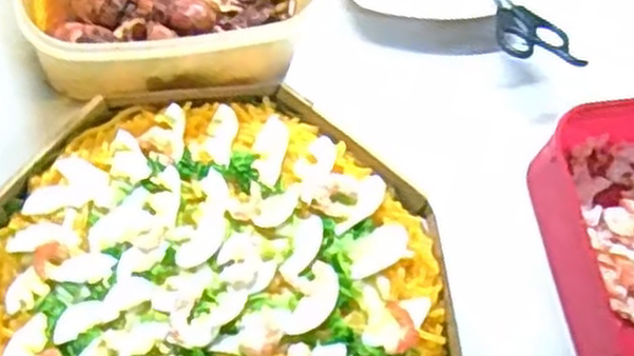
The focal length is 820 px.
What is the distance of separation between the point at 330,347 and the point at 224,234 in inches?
3.78

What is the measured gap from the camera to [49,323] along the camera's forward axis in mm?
491

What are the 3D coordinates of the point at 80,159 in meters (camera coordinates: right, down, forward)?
(-0.155, -0.012, 0.528)

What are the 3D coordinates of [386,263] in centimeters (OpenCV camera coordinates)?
(4.3, 5.5, 54.6)

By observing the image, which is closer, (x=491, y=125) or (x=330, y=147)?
(x=330, y=147)

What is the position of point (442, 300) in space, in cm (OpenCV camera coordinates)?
(7.8, 7.8, 54.9)

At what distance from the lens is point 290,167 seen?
1.808 feet

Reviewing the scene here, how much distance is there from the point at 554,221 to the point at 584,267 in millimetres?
34

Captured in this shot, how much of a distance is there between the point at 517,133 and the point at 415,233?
0.487 ft

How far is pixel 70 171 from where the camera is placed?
524 millimetres

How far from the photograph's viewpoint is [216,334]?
50.8 centimetres

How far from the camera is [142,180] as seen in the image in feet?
1.74

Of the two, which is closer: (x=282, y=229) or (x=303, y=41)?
(x=282, y=229)

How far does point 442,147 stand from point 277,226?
0.18 metres

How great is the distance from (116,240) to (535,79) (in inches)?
13.65

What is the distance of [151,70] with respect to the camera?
21.86 inches

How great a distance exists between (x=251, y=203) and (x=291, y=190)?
2.8 cm

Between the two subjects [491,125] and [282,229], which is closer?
[282,229]

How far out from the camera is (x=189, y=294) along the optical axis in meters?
0.51

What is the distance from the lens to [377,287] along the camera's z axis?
0.54 m

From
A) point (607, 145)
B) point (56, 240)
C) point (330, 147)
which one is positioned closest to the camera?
point (56, 240)

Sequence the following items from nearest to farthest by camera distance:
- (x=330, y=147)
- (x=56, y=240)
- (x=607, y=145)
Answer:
(x=56, y=240) < (x=330, y=147) < (x=607, y=145)

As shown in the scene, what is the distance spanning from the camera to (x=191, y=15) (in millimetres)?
581
